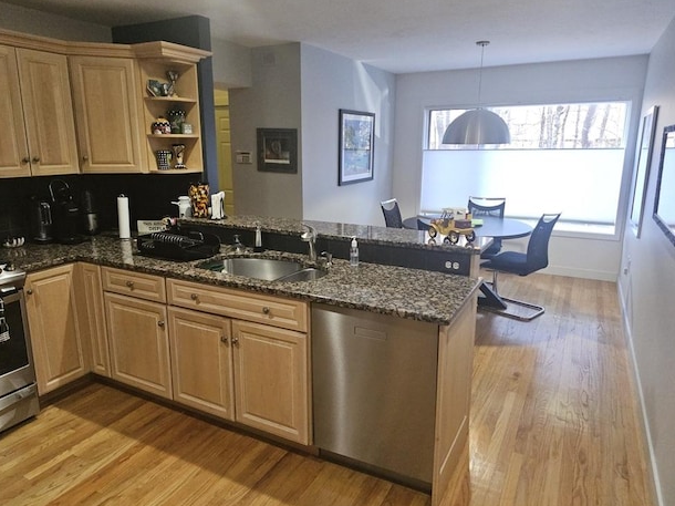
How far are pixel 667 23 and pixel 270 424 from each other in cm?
403

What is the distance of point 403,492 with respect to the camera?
2155 millimetres

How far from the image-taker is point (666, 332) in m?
2.30

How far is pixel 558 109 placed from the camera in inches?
221

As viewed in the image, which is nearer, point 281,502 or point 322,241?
point 281,502

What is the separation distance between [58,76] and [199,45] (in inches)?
38.5

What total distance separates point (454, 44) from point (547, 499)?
3850 millimetres

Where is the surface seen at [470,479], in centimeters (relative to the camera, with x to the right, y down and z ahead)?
(63, 108, 224)

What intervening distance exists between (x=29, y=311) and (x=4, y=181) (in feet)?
3.37

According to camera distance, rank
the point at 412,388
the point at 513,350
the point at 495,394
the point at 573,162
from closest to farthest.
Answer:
the point at 412,388 < the point at 495,394 < the point at 513,350 < the point at 573,162

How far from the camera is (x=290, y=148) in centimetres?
459

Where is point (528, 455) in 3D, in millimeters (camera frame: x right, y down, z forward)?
(974, 1034, 2409)

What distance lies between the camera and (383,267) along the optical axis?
8.37 feet

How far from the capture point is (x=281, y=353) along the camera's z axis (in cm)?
225

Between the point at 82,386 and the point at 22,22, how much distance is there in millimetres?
2436

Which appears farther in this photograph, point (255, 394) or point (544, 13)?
point (544, 13)

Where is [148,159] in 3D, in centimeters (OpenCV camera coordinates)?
(-133, -66, 329)

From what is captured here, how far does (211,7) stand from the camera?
3.19 m

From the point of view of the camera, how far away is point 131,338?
2.78 metres

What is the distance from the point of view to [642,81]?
506 cm

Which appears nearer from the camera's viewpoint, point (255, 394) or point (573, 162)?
point (255, 394)

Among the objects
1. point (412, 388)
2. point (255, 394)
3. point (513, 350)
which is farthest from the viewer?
point (513, 350)

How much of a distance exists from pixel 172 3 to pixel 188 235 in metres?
1.56
